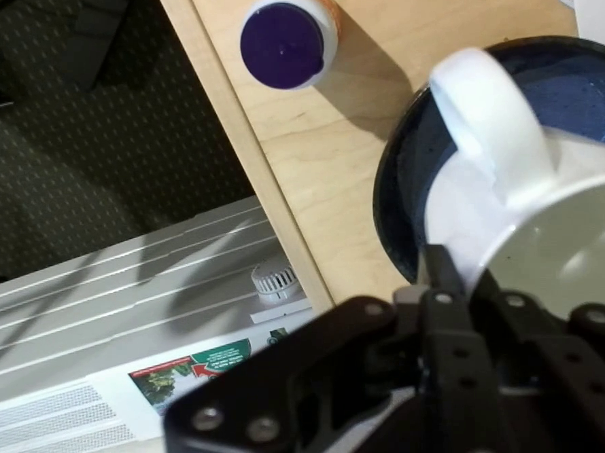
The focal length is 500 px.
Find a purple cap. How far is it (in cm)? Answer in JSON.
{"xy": [280, 38], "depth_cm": 24.0}
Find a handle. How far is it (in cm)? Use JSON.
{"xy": [489, 116], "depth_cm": 14.6}
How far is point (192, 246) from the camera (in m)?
0.85
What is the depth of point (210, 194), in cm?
117.9
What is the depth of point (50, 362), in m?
0.67
